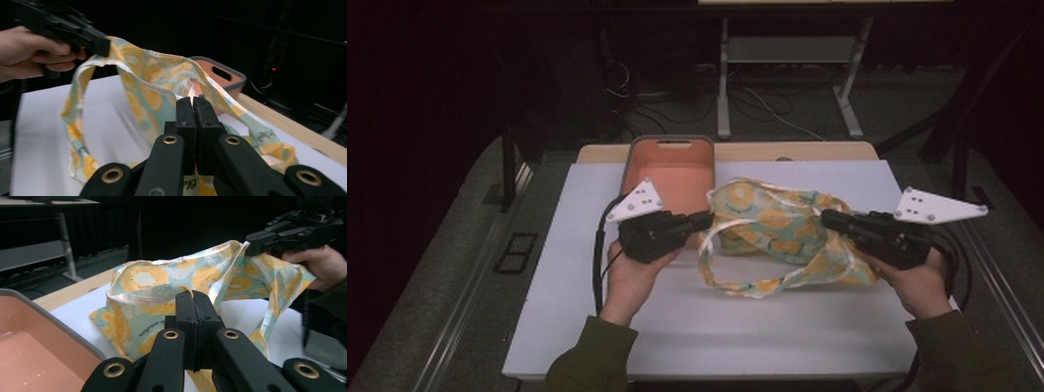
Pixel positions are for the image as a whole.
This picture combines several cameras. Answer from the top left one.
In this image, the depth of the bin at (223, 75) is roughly 51.7 centimeters.
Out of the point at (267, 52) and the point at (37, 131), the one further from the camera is the point at (267, 52).
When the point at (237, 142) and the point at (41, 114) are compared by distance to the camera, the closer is the point at (237, 142).
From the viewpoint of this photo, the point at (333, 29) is 101.2 centimeters away.
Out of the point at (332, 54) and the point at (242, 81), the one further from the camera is the point at (332, 54).
